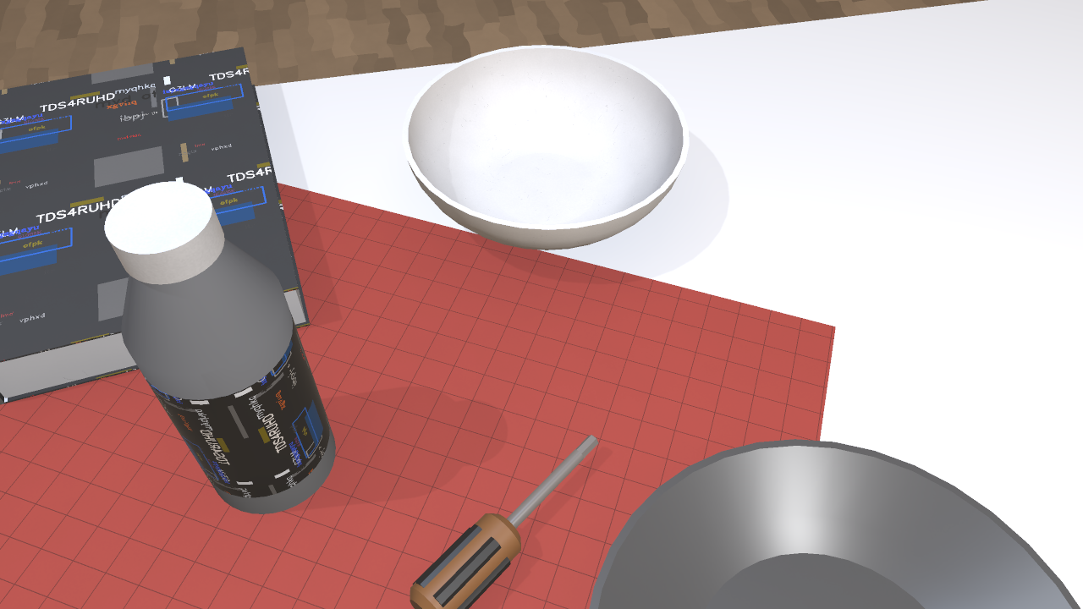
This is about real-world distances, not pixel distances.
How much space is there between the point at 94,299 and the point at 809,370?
326 millimetres

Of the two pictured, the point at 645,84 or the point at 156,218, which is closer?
the point at 156,218

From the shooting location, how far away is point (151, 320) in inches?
9.90

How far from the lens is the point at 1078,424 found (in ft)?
1.214

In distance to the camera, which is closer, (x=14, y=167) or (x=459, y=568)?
(x=459, y=568)

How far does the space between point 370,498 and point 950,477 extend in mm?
245

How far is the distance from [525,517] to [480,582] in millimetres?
32

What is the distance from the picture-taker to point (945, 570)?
0.315 m

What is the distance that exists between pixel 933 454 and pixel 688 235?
159 mm

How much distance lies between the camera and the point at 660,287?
0.416 meters

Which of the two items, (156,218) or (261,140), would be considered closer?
(156,218)

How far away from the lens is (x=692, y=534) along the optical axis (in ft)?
1.046

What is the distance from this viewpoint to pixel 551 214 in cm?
44.2

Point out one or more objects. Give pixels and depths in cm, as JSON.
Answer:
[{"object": "bowl", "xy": [545, 145], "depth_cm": 47.7}, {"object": "screwdriver", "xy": [485, 548], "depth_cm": 30.6}]

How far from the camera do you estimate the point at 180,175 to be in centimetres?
42.2

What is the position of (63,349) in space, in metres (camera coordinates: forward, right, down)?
(0.358, -0.206, 0.020)

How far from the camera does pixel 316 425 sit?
323 millimetres

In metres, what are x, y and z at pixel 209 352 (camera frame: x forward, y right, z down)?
(0.257, -0.103, 0.015)
